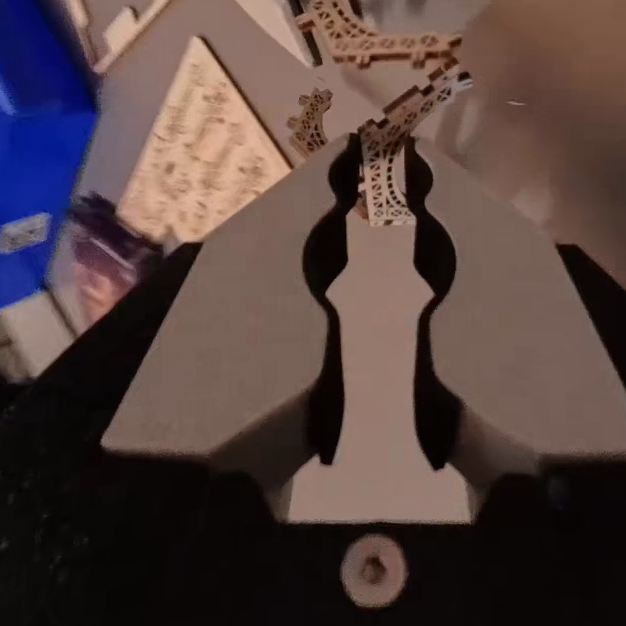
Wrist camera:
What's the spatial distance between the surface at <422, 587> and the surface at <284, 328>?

It's about 3.9 centimetres.

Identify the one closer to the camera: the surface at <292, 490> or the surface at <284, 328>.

Closer: the surface at <284, 328>

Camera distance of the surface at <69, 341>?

It's about 53.7 centimetres away.

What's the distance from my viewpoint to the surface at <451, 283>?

That's 8.8 centimetres.

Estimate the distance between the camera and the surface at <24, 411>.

Approximately 7.7 centimetres.

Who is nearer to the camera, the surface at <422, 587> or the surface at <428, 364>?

The surface at <422, 587> is nearer.

